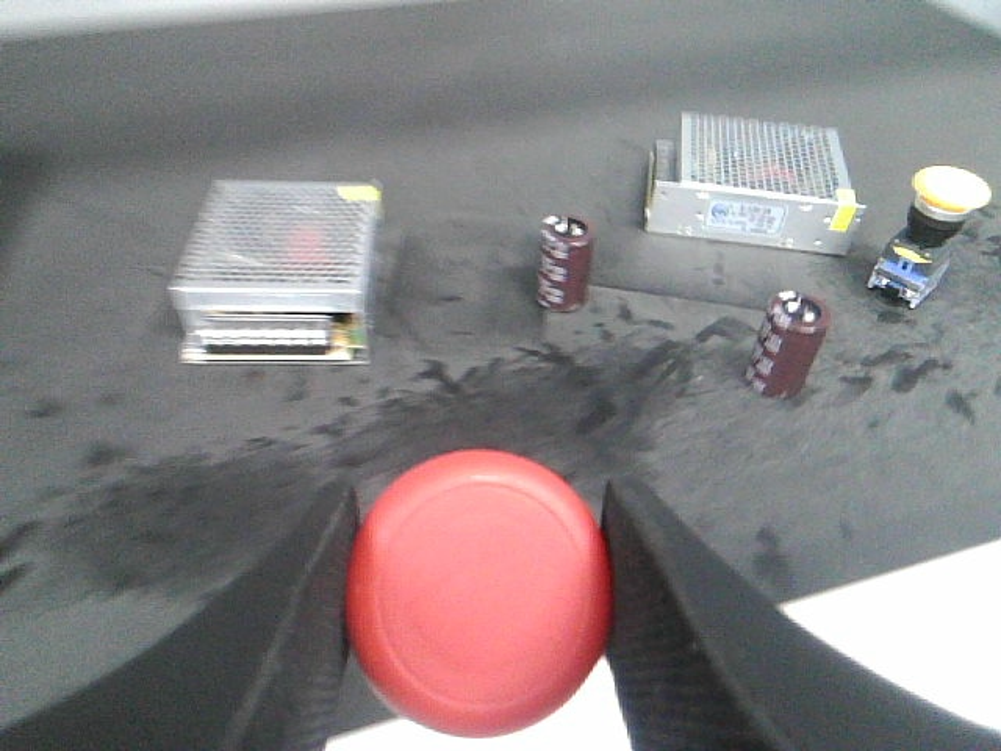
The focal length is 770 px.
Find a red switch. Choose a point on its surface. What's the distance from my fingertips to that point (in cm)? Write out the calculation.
Where the fingertips would meet: pixel (484, 534), depth ≈ 12.0 cm
Red switch: pixel (479, 609), depth ≈ 8.9 cm
Forward = object depth − fingertip depth = 8.9 − 12.0 = -3.1 cm
Right of the fingertips ≈ -0.1 cm
Down from the fingertips ≈ 0.1 cm
Straight-line distance = √(forward² + right² + down²) = √((-3.1)² + (-0.1)² + 0.1²) = 3.1 cm
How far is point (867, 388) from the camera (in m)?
0.419
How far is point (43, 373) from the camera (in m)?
0.420
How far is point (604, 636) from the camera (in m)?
0.077
